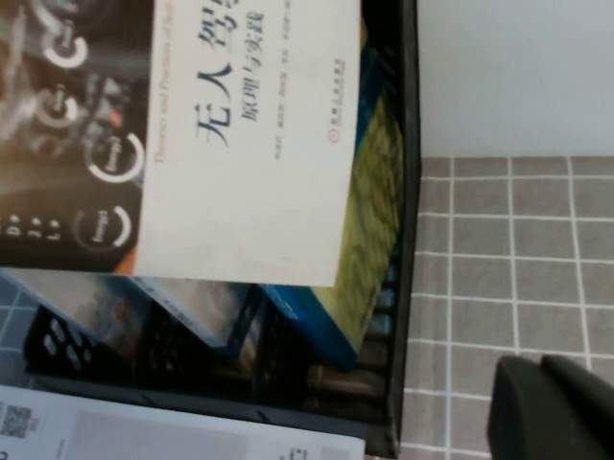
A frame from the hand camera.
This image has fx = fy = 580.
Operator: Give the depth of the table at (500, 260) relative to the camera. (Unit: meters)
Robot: 0.481 m
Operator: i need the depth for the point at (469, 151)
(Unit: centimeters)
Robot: 53.4 cm
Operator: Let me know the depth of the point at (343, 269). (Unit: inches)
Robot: 15.2 in
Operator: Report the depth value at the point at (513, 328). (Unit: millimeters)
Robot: 450 mm
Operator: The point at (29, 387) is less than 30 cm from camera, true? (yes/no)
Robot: No
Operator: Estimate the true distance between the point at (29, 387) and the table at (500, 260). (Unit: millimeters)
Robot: 401 mm
